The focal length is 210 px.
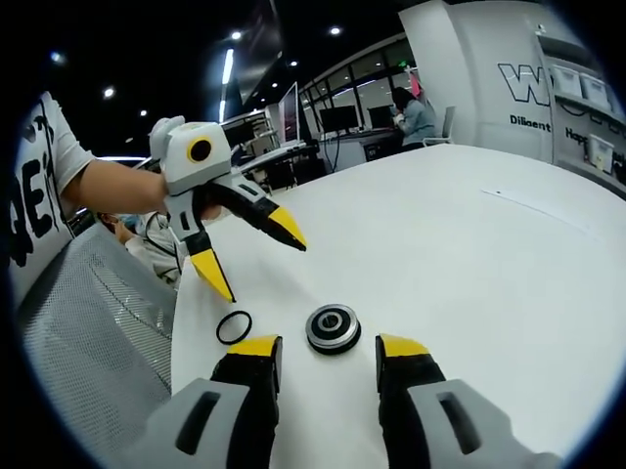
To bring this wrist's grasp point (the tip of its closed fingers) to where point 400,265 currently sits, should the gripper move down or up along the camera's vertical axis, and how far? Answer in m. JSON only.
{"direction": "up", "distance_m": 0.034}

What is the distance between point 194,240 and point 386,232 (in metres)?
0.237

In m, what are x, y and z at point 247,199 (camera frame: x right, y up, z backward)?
(-0.076, 0.042, -0.200)

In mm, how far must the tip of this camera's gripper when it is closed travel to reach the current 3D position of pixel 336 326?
23

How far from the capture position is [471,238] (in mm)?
216

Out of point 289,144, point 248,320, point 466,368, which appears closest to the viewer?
point 466,368

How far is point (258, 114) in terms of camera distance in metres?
4.191

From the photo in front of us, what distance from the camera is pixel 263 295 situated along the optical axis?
22.8 centimetres

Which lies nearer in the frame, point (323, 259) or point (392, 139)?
point (323, 259)

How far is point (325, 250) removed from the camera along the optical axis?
10.96 inches

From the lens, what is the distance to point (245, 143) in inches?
127.44

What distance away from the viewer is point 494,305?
0.428 feet

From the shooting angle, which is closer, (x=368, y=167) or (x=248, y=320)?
(x=248, y=320)

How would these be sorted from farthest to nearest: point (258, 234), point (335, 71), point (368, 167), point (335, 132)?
point (335, 71) > point (335, 132) > point (368, 167) > point (258, 234)

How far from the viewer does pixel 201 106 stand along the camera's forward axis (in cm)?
315.7

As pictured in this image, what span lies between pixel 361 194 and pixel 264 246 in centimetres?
23.2

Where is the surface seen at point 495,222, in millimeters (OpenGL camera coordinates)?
(258, 27, -228)

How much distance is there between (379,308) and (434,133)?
229.4 centimetres

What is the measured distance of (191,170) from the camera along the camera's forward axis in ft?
0.537

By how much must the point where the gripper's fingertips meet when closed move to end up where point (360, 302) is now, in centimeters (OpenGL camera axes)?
(3.2, 0.4, -6.1)

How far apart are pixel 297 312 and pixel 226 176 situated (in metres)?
0.166

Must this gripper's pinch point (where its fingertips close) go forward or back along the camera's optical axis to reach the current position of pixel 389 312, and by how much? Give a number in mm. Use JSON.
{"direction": "forward", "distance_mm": 42}

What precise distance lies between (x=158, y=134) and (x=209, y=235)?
1.135ft

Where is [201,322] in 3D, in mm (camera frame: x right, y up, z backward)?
(-144, -99, -204)

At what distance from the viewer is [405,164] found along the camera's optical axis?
1.927 ft

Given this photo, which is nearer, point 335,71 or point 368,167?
point 368,167
